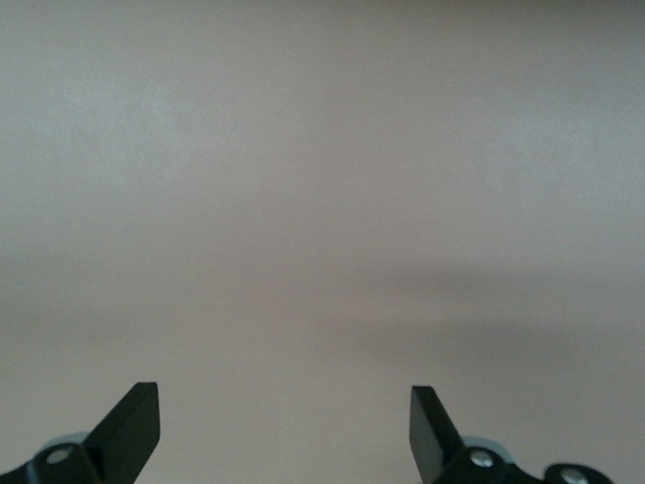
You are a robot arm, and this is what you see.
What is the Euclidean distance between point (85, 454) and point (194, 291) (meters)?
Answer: 0.416 m
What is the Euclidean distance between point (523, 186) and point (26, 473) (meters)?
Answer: 0.524 m
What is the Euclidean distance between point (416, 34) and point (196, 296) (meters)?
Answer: 0.397 m
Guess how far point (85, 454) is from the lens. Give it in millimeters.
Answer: 111 mm
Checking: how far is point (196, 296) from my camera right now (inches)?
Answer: 20.3 in
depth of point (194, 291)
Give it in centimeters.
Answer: 51.6 cm
